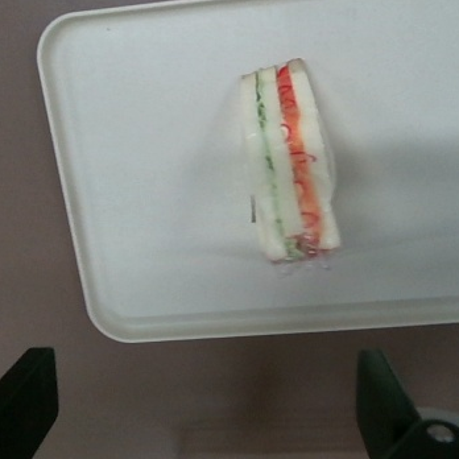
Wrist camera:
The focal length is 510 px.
Question: Which has the narrower real-world width, the tray @ (439,69) or the plastic-wrapped sandwich?
Answer: The plastic-wrapped sandwich

Question: What horizontal direction, left or right, takes the tray @ (439,69) to the plastic-wrapped sandwich in this picture?
Answer: Left

Question: The plastic-wrapped sandwich is the goal: which vertical direction on screen gets the tray @ (439,69) there?
Answer: Down

